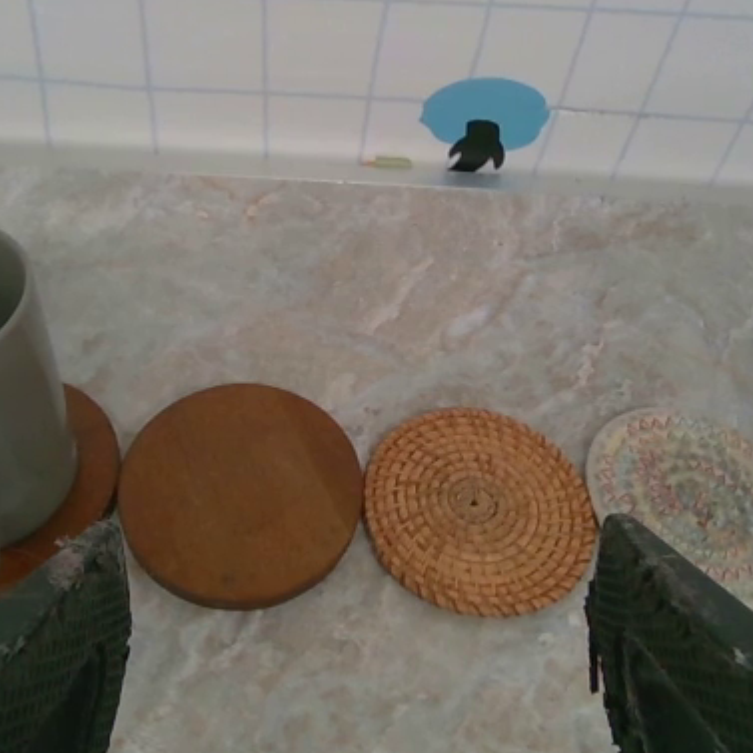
<question>Between the wooden coaster seen at (238, 492) and the image centre, which has the larger pixel x-coordinate, the object or the centre?</question>
<answer>the centre</answer>
<question>If you kept only the pixel columns with index above width / 2, would the wooden coaster seen at (238, 492) still be visible?</question>
<answer>no</answer>
